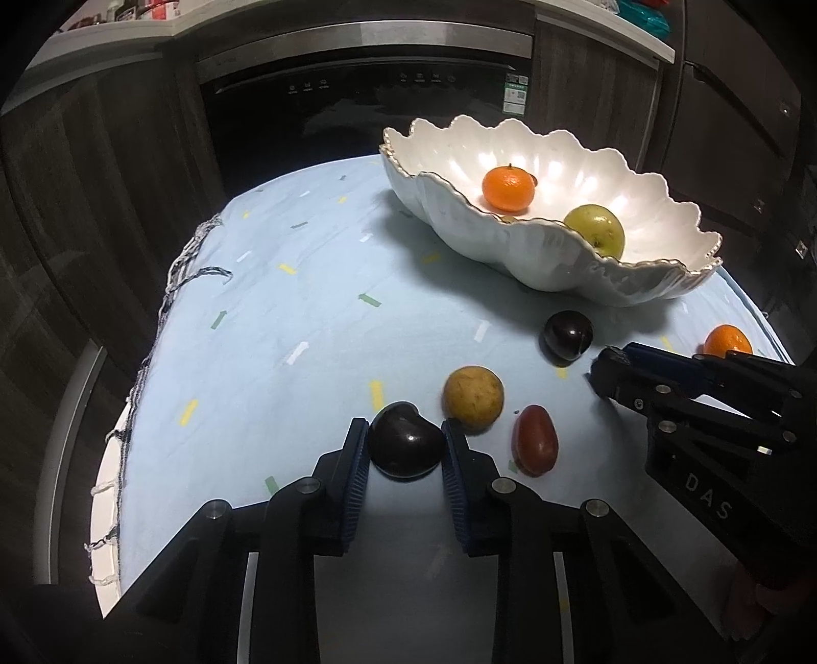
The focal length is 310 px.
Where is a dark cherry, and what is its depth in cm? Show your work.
Pixel: (407, 446)
Endpoints: (375, 417), (431, 470)
Span in the image = √((431 − 375)² + (470 − 417)²) = 77 px
Physical span ≈ 2.8 cm
Depth = focal length × physical span ÷ span in the image = 310 × 2.8 ÷ 77 = 11.3 cm
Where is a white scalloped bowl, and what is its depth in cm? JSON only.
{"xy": [591, 176], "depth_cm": 26.0}
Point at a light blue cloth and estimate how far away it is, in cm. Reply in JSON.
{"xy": [333, 224], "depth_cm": 23.4}
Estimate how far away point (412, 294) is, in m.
0.180
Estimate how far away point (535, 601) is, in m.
0.039
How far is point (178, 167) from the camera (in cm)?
37.5
